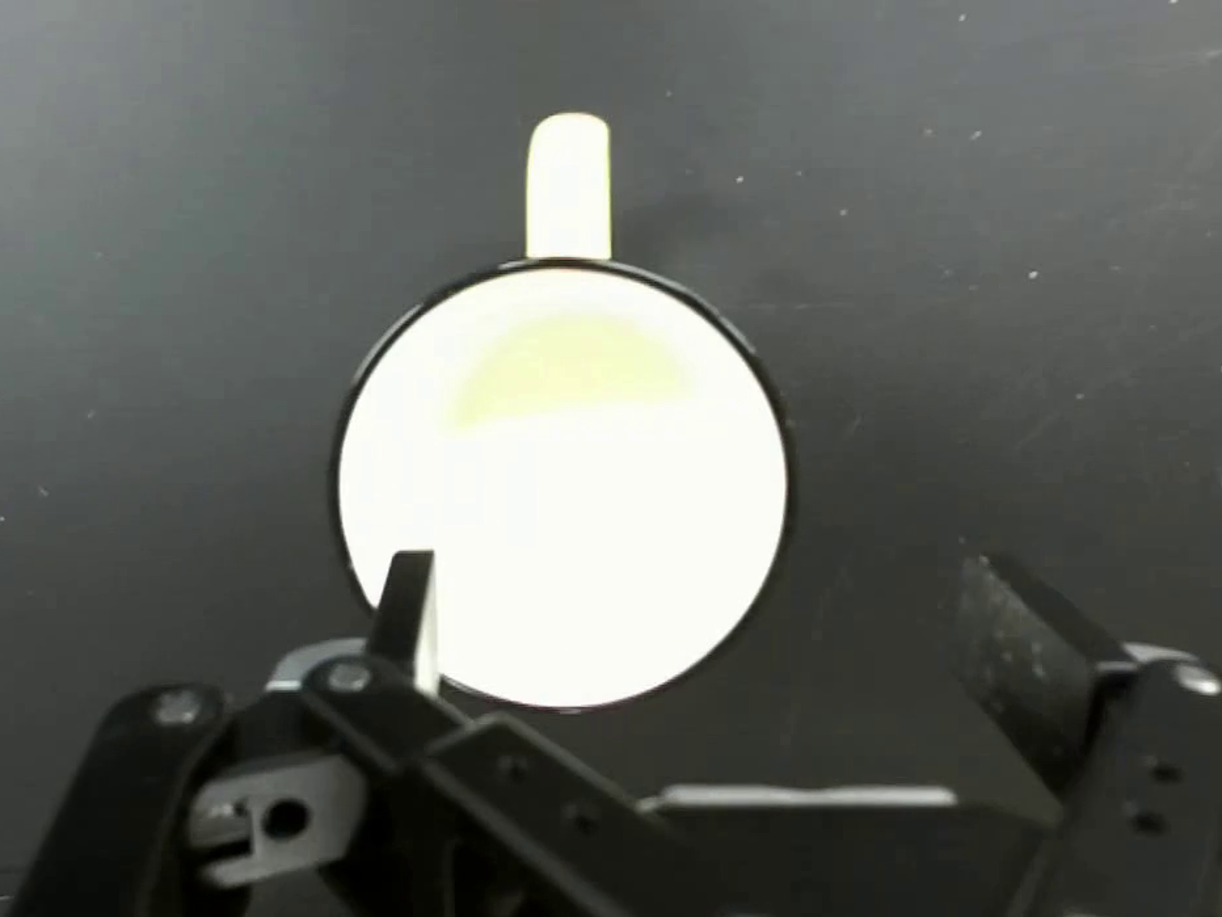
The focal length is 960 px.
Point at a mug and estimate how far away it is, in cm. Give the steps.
Position in the image: (561, 454)
Edge pixels: (407, 313), (767, 580)
Size in the image = sqrt((767 - 407)^2 + (580 - 313)^2) = 448 px
Physical size: about 8.5 cm
Depth = focal length * physical size / size in the image = 960 * 8.5 / 448 = 18.2 cm
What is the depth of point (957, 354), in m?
0.262
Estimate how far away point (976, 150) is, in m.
0.251
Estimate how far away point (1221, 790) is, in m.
0.089
